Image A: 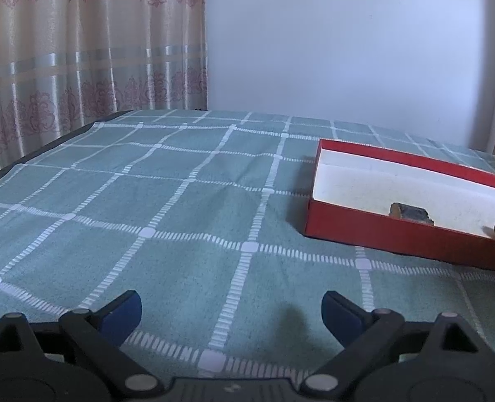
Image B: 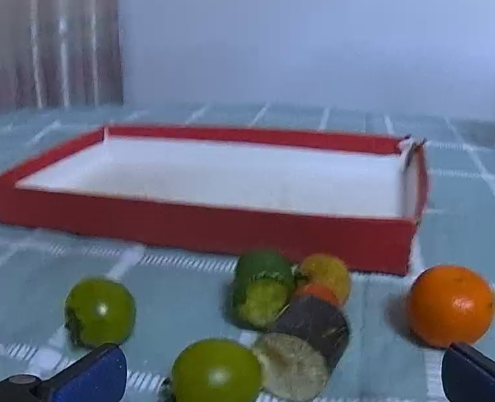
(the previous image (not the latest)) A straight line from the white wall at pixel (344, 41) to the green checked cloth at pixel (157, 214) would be 102 centimetres long.
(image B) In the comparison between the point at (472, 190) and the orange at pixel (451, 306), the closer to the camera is the orange at pixel (451, 306).
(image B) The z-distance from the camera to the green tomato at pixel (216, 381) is 16 centimetres.
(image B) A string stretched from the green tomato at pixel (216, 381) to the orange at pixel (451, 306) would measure 11 centimetres.
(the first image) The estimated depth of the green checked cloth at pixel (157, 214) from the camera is 27 centimetres.
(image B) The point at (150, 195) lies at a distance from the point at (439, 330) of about 26 centimetres.
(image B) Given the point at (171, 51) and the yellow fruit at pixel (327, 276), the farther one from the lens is the point at (171, 51).
